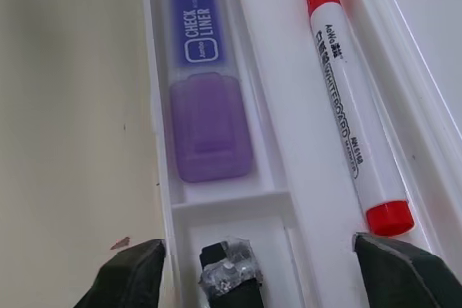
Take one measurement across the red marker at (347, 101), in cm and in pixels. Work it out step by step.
True size ≈ 1.4 cm
Edge pixels: (332, 106), (371, 95)
Size in pixels = √((371 - 332)² + (106 - 95)²) = 41 px
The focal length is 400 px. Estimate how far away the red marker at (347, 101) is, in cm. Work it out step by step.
Distance = focal length · true size / size in pixels = 400 · 1.4 / 41 = 13.7 cm
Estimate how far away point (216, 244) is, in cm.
12.4
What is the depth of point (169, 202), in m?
0.135
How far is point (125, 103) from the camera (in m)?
0.157
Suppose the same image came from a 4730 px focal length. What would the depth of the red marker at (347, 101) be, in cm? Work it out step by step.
Distance = focal length · true size / size in pixels = 4730 · 1.4 / 41 = 161.5 cm
